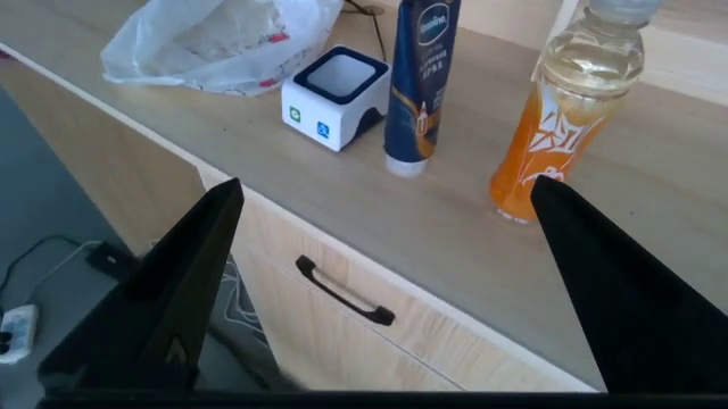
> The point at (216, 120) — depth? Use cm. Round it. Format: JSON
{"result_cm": 49}
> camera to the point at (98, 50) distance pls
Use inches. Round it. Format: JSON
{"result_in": 24}
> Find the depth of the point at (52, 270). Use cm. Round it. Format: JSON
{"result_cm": 151}
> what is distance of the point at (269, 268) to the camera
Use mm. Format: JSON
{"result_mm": 559}
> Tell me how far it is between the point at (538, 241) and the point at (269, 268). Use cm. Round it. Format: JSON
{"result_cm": 37}
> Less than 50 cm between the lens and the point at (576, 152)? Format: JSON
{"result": true}
